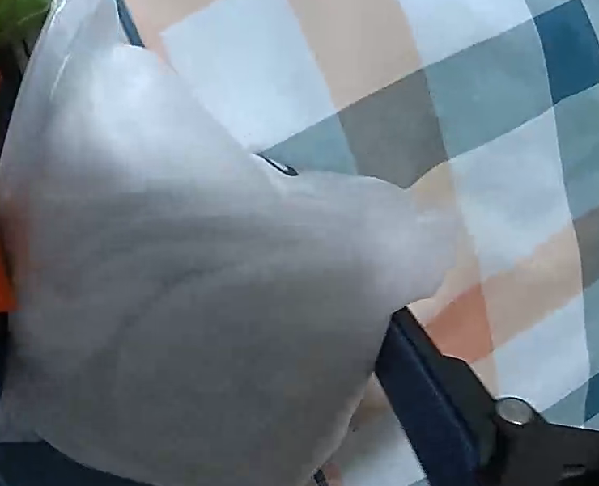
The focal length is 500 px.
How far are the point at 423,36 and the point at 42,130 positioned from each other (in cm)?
10.8

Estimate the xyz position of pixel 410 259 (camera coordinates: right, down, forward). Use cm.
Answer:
(2.8, 0.4, 12.1)

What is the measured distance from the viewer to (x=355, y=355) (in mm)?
119

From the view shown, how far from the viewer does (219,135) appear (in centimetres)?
11.8

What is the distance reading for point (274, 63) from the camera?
13.1 centimetres

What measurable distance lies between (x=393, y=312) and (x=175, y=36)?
0.092 meters

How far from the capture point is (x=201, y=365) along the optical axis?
11.7 cm

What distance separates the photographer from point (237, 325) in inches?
4.54

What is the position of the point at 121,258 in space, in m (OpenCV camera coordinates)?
(-0.040, 0.004, 0.109)

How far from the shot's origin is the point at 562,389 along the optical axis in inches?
7.29

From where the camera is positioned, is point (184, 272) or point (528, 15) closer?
point (184, 272)

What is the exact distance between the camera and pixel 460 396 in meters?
0.087

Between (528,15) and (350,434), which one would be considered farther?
(350,434)

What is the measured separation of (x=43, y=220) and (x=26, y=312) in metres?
0.024

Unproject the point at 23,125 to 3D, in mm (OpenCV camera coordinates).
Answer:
(-64, -26, 101)

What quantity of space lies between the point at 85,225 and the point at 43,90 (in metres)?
0.033

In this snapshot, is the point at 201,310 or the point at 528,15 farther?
the point at 528,15

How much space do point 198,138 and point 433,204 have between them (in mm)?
76

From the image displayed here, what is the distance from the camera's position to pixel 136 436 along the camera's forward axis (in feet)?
0.403

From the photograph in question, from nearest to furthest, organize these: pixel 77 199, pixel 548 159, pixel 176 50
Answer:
1. pixel 77 199
2. pixel 176 50
3. pixel 548 159

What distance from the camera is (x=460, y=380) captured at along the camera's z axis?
0.092 metres

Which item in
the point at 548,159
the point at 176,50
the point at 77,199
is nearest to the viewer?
the point at 77,199
